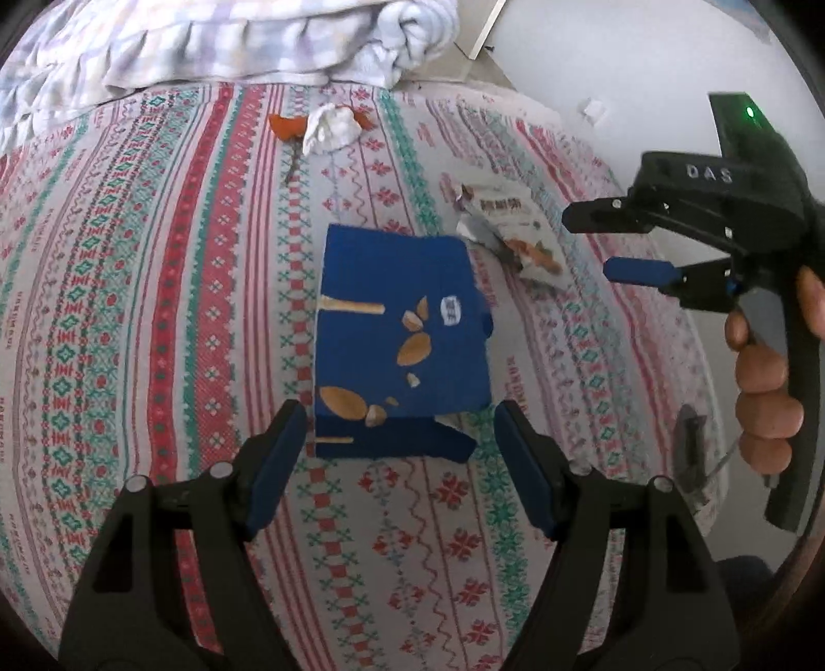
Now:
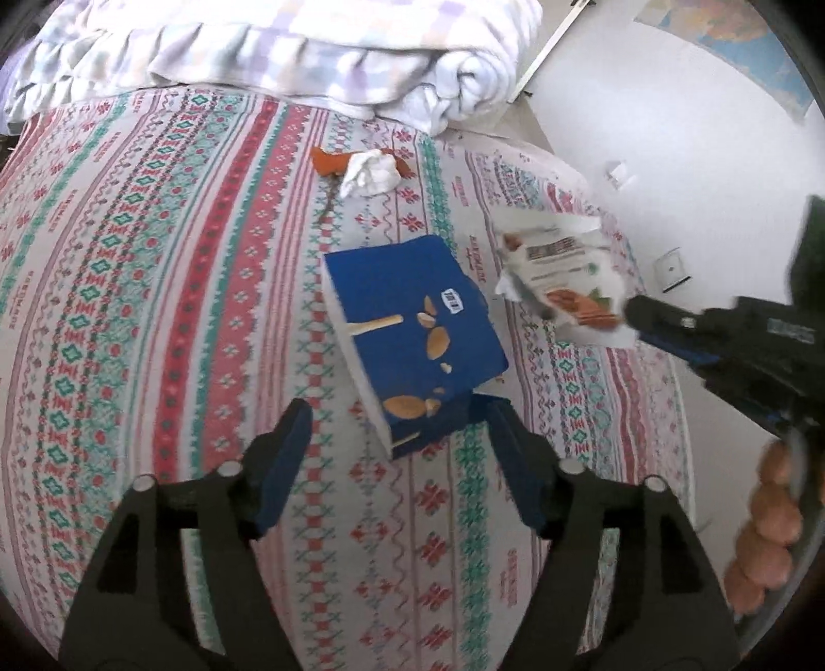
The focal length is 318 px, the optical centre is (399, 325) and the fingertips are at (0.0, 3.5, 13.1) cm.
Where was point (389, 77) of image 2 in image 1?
[334, 39]
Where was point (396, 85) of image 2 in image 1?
[343, 46]
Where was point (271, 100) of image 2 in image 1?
[226, 86]
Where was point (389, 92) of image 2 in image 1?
[337, 53]
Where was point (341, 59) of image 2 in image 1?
[285, 32]
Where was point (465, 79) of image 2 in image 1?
[408, 26]
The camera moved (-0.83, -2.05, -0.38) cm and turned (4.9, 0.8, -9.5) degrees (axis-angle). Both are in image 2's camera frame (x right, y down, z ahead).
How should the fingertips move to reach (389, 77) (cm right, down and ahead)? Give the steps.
Same point in image 1: (334, 39)
Lens distortion: too large to triangulate
Estimated depth ≈ 18.2 cm
Right of the camera ≈ -0.8 cm
Down from the camera ≈ -18.4 cm
Offset = (right, down, depth) - fingertips = (-0.8, -18.4, 18.2) - (0.0, 3.5, 13.1) = (-0.8, -21.9, 5.1) cm
Would closing now pinch that exact spot? no
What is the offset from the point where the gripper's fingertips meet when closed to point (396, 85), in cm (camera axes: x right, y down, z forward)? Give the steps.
Same point in image 1: (343, 46)
Lens distortion: too large to triangulate
Estimated depth ≈ 18.9 cm
Right of the camera ≈ -0.2 cm
Down from the camera ≈ -18.1 cm
Offset = (right, down, depth) - fingertips = (-0.2, -18.1, 18.9) - (0.0, 3.5, 13.1) = (-0.2, -21.6, 5.8) cm
Would closing now pinch that exact spot? no
